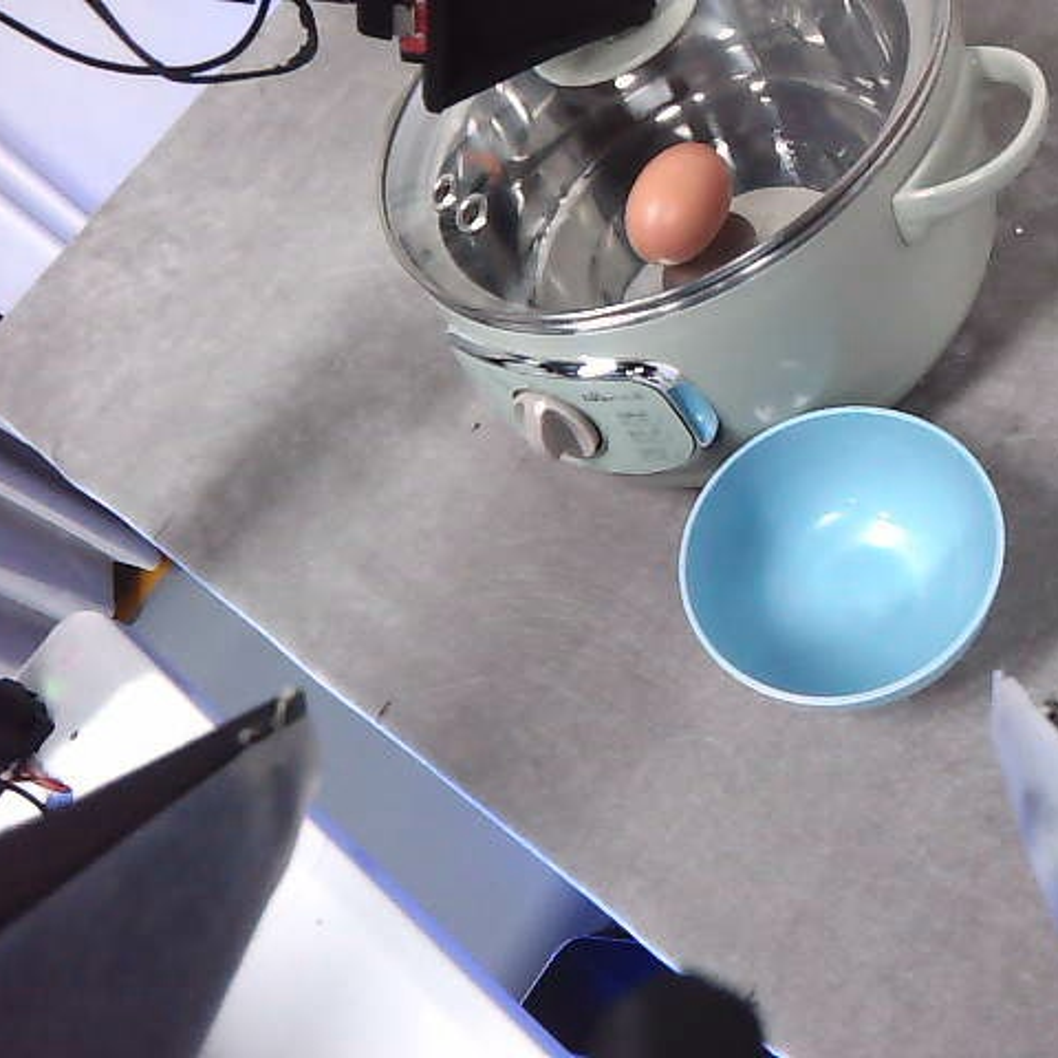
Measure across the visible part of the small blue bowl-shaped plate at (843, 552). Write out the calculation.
Real size ~ 12.2 cm
Edge pixels: (679, 556), (1003, 556)
Size in pixels = 1003 - 679 = 324 px
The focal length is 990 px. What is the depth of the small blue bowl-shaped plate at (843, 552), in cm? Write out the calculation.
Distance = focal length * real size / size in pixels = 990 * 12.2 / 324 = 37.3 cm
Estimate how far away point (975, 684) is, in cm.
37.7
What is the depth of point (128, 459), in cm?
63.4
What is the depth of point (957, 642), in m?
0.343
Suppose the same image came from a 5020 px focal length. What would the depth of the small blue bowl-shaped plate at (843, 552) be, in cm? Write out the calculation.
Distance = focal length * real size / size in pixels = 5020 * 12.2 / 324 = 189.0 cm
